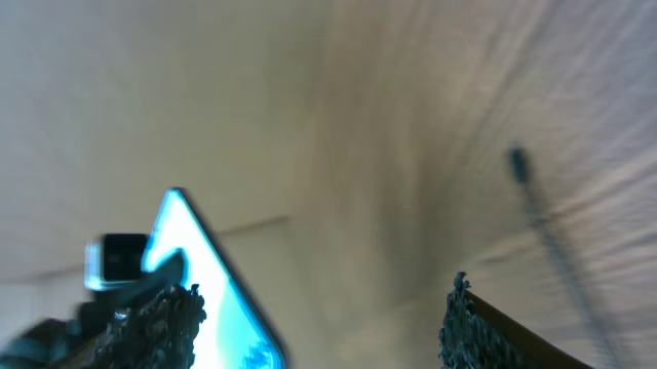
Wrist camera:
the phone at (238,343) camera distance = 15.6 cm
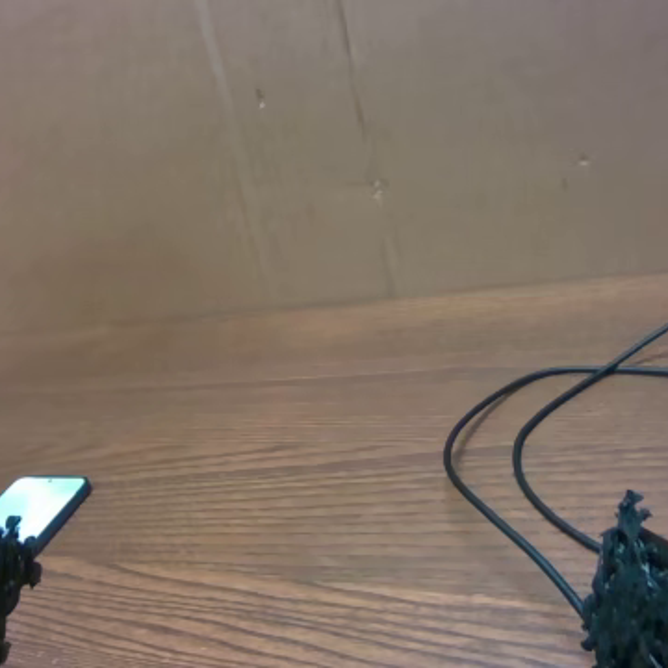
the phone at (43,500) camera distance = 44.8 cm
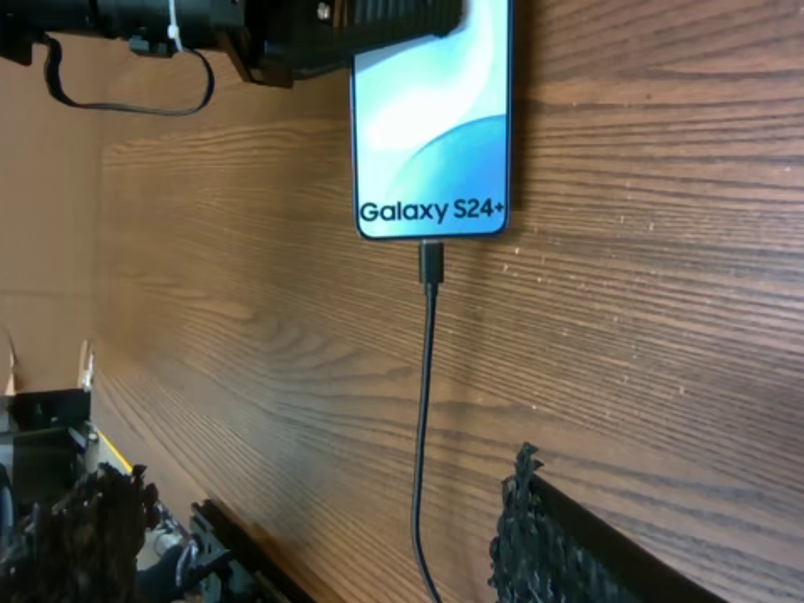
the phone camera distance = 25.2 cm
